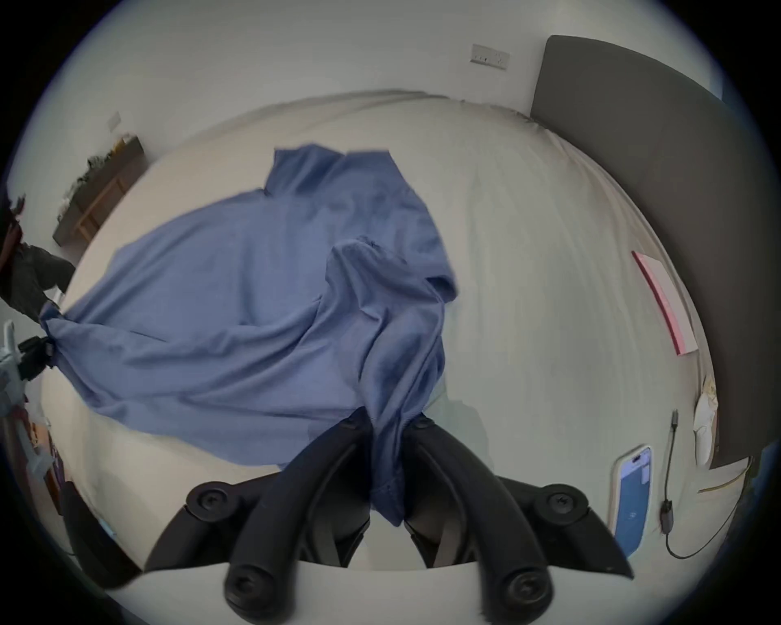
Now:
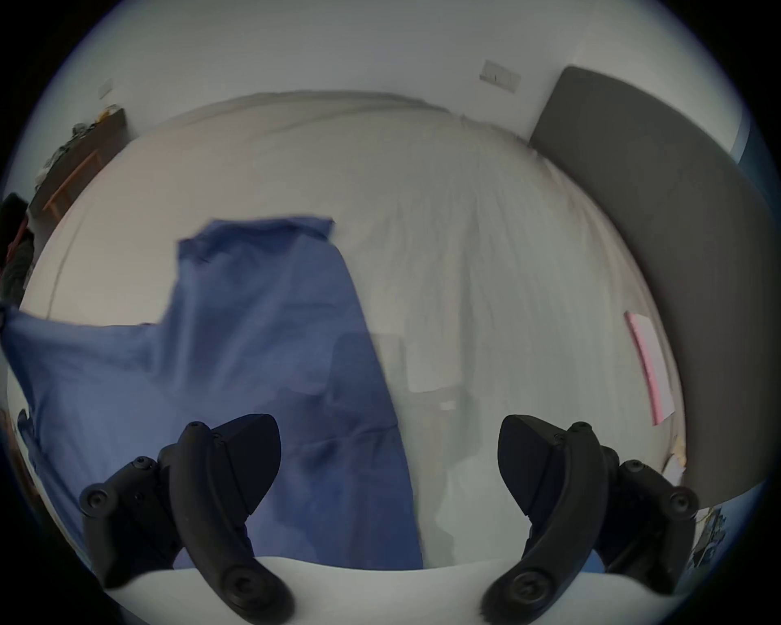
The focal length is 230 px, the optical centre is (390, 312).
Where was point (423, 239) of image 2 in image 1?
[434, 193]
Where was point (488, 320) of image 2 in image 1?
[493, 242]
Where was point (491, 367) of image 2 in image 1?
[499, 273]
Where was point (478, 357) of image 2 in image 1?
[487, 266]
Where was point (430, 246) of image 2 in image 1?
[439, 197]
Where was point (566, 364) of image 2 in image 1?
[571, 278]
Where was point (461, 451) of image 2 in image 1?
[481, 334]
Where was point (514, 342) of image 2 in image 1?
[518, 258]
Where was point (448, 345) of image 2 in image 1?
[461, 258]
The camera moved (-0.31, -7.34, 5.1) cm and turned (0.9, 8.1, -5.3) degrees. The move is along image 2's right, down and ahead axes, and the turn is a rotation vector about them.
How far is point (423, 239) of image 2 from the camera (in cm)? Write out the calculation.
Match in image 1: (434, 193)
Lens distortion: too large to triangulate
Depth ≈ 24.0 cm
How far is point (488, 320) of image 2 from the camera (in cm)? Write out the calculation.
Match in image 1: (493, 242)
Lens distortion: too large to triangulate
Depth ≈ 20.4 cm
